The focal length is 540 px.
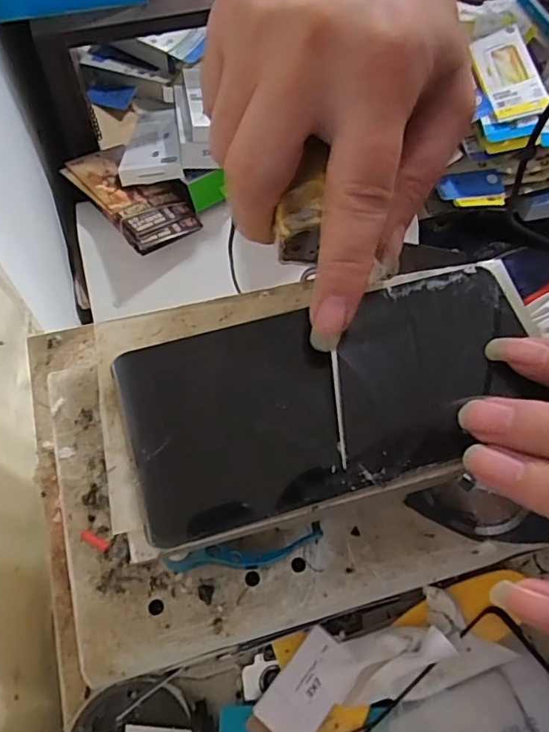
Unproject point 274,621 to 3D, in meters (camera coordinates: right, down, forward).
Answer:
(0.000, 0.102, 0.213)

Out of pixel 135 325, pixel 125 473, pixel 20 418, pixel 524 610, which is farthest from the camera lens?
pixel 20 418

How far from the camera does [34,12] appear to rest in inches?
29.76

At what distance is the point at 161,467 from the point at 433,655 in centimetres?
15.7

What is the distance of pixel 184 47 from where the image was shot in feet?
3.371

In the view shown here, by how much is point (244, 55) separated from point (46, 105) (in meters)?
0.826

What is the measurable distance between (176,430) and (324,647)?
0.138 metres

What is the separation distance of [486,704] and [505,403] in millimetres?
166

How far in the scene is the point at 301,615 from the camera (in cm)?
21.5

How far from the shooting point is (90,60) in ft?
3.525

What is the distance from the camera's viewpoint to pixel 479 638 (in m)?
0.263

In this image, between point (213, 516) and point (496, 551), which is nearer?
point (213, 516)

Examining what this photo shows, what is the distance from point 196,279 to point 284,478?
2.508 feet

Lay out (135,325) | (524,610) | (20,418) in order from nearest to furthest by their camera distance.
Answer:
(524,610) → (135,325) → (20,418)

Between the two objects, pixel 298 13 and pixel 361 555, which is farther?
pixel 361 555

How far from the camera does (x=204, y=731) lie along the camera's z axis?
0.815 feet

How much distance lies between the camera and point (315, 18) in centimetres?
16.9

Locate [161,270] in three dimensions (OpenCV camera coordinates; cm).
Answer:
(-18.6, -15.6, 88.4)

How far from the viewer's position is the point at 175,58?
1048 mm

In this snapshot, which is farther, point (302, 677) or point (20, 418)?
point (20, 418)

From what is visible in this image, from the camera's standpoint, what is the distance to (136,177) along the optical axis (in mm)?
853

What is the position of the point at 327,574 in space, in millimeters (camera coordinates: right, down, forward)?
(21, 85, 219)

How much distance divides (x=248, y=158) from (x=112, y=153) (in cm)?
82.6
